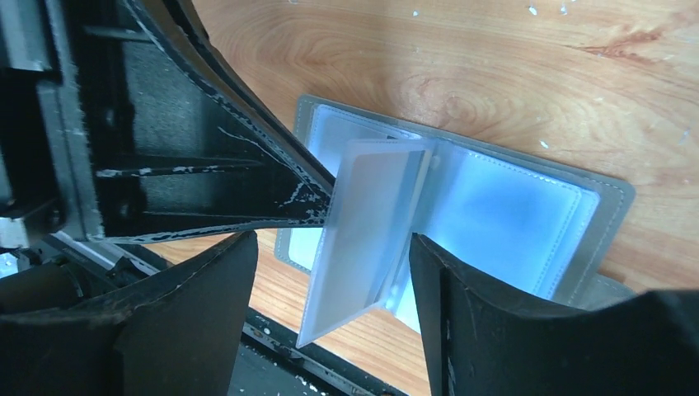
Is point x=394, y=262 more than 40 cm from where the picture was taken?
A: No B: Yes
A: No
Quick one: depth of point x=102, y=94?
A: 2.1 cm B: 9.9 cm C: 4.6 cm
B: 9.9 cm
Can you tell how far point x=678, y=155 is from the camera?
A: 6.5 cm B: 13.3 cm C: 27.2 cm D: 55.7 cm
B: 13.3 cm
Depth estimate for point x=561, y=84, please.
A: 14.3 cm B: 26.6 cm
A: 14.3 cm
From the camera, how far is point x=203, y=73?
A: 3.2 cm B: 10.4 cm C: 5.7 cm D: 18.7 cm
B: 10.4 cm
